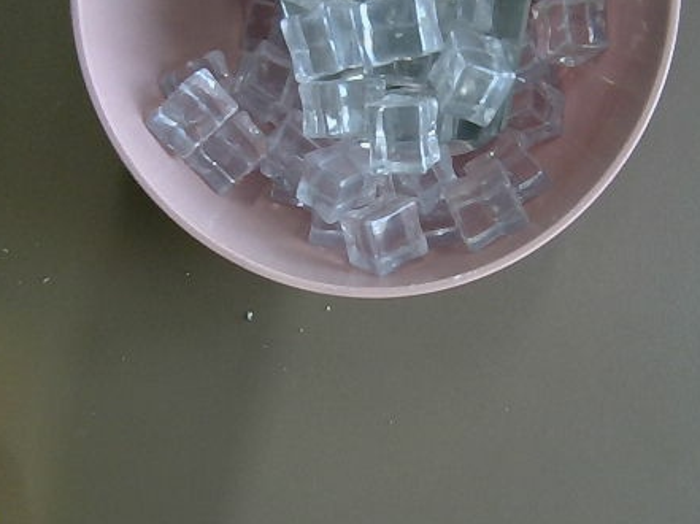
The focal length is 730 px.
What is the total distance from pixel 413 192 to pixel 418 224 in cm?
1.3

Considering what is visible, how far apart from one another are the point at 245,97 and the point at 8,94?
139 mm

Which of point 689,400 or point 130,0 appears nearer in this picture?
point 130,0

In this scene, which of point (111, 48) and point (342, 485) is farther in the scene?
point (342, 485)

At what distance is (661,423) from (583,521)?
0.060m

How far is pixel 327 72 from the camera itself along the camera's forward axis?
0.255m

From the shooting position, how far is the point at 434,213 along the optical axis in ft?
0.895

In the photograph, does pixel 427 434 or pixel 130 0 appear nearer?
pixel 130 0

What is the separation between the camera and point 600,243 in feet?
1.114

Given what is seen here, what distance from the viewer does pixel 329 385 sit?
0.352 meters

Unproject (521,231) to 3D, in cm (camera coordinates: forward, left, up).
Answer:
(25.9, -6.1, 1.1)

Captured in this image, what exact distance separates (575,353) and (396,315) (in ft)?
0.284

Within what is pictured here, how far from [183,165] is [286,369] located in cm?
11.7

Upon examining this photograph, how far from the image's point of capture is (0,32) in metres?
0.348

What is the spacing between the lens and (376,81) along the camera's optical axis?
255 mm

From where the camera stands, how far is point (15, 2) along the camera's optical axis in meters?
0.347

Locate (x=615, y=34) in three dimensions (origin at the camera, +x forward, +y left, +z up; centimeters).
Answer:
(27.4, -9.9, 8.5)

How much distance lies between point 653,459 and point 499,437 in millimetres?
74

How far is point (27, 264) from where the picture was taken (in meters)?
0.355

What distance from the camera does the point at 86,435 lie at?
36.0 cm

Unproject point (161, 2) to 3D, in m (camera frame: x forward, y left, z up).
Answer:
(0.290, 0.074, 0.102)
